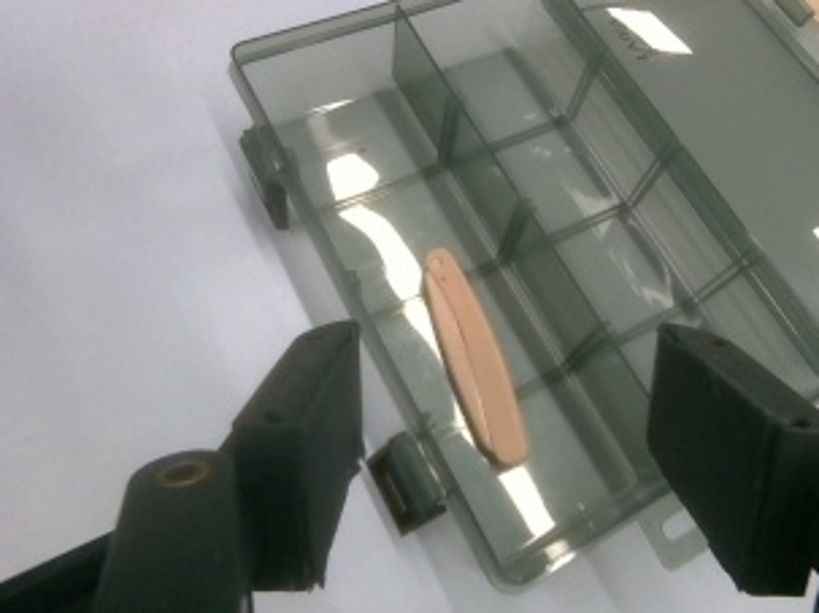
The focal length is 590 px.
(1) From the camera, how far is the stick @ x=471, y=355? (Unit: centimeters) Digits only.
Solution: 20.1
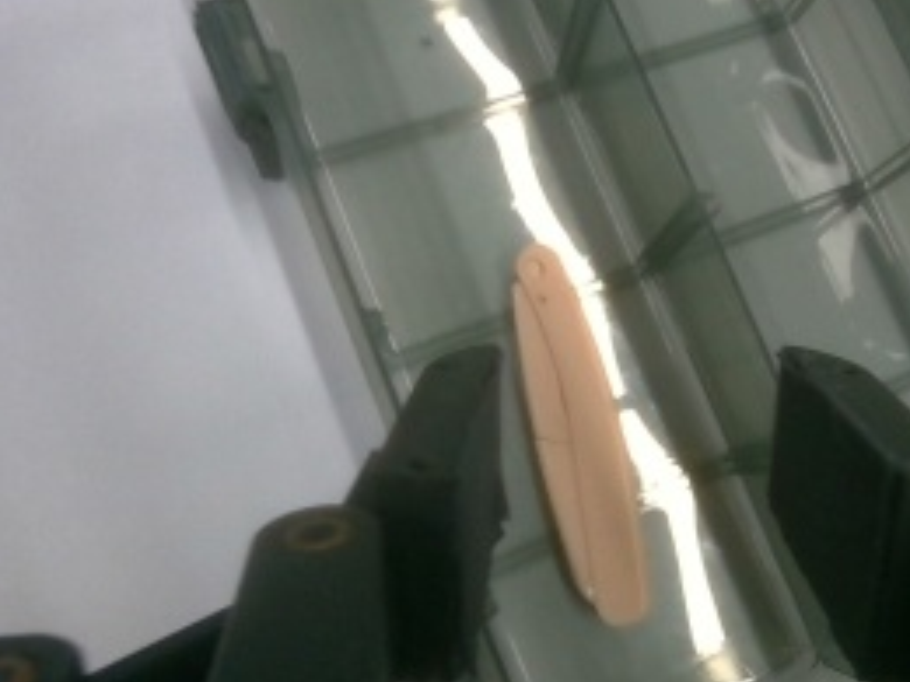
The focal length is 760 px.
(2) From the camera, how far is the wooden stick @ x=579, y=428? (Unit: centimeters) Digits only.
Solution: 15.7
